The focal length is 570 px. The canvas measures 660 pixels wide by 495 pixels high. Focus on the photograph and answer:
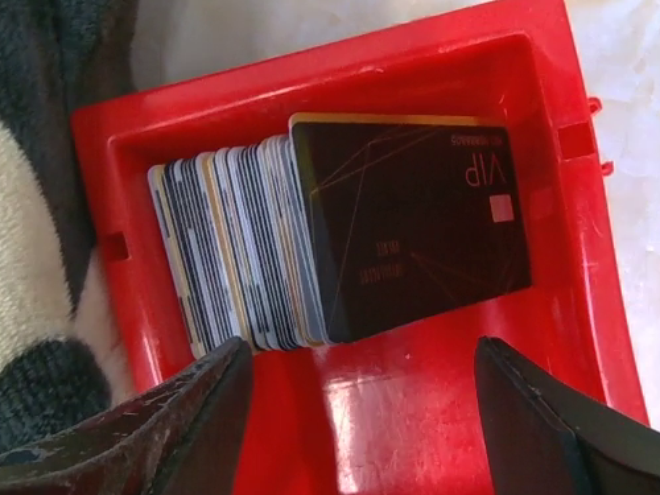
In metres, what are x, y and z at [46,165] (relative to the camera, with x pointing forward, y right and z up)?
(0.131, -0.062, 0.018)

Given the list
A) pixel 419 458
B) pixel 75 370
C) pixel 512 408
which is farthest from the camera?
pixel 419 458

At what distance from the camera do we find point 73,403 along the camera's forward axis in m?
0.136

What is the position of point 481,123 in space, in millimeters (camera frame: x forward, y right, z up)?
(161, 43, 35)

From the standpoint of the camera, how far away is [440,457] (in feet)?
0.673

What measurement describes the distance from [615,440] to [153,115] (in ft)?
0.406

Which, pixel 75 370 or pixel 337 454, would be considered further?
pixel 337 454

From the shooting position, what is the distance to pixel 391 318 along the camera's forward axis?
145mm

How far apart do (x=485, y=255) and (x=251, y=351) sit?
2.80 inches

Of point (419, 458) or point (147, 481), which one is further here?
point (419, 458)

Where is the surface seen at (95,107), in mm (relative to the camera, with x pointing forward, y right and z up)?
(147, -57, 34)

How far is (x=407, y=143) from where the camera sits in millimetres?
148

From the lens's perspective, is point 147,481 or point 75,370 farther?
point 75,370

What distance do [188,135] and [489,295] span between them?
0.094 m

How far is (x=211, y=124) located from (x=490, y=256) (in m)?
0.085

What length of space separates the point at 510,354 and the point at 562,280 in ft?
0.103

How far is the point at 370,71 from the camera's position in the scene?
0.446 ft

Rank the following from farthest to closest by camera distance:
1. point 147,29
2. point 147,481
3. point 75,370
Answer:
point 147,29
point 75,370
point 147,481

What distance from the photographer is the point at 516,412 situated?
10.6 centimetres

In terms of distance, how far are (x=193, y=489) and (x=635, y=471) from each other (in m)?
0.073

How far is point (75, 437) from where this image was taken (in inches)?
3.40

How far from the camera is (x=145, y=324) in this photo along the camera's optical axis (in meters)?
0.148

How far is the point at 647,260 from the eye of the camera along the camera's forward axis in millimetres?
190
